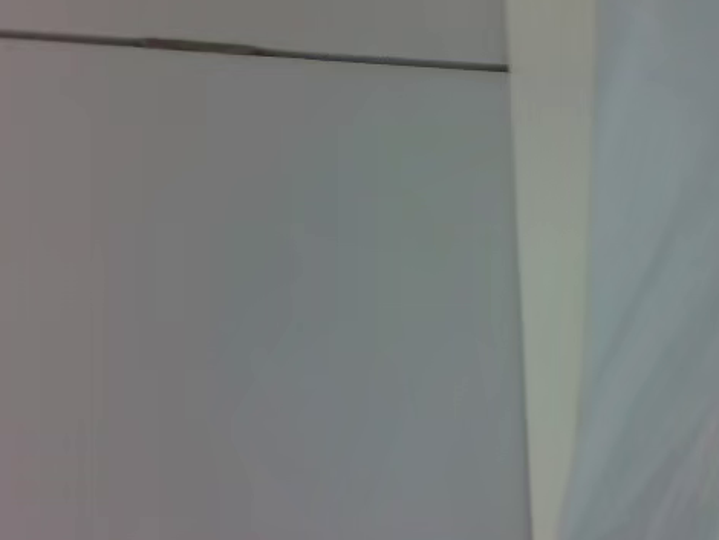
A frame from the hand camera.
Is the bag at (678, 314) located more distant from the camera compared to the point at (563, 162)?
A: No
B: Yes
A
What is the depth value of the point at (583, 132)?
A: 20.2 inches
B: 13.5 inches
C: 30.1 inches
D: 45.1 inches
B
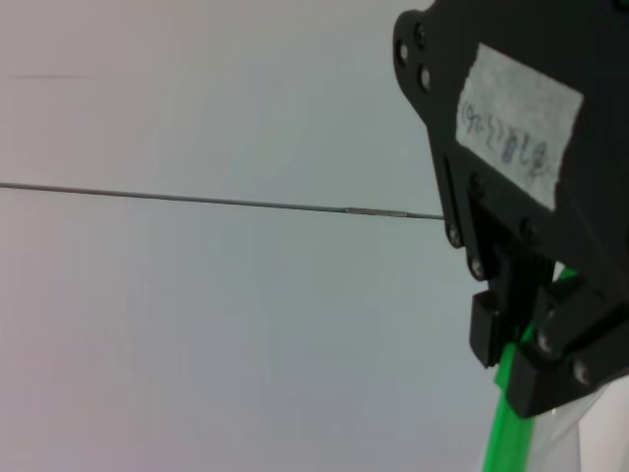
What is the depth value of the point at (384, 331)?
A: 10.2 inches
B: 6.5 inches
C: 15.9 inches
C
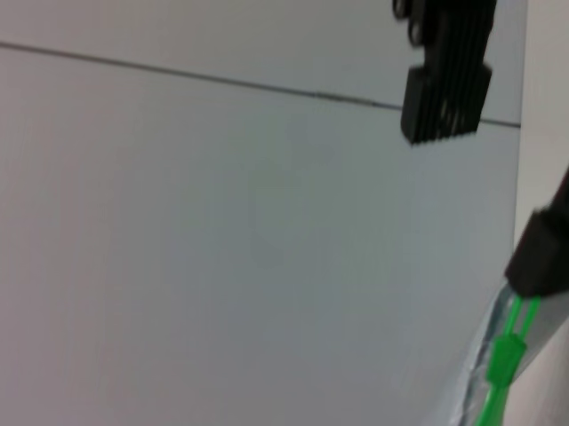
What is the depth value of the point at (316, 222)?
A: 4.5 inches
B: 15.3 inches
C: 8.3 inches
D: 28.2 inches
B
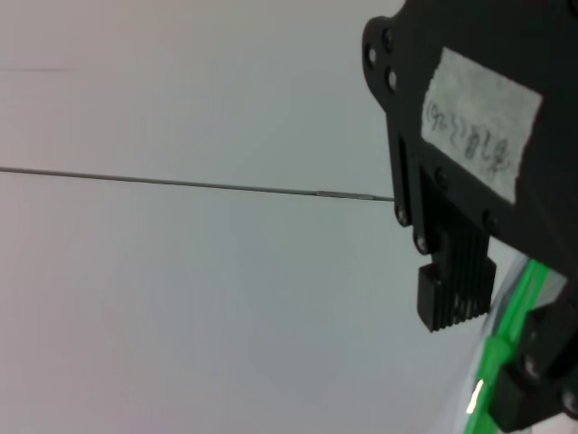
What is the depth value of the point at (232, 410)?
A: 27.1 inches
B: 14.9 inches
B
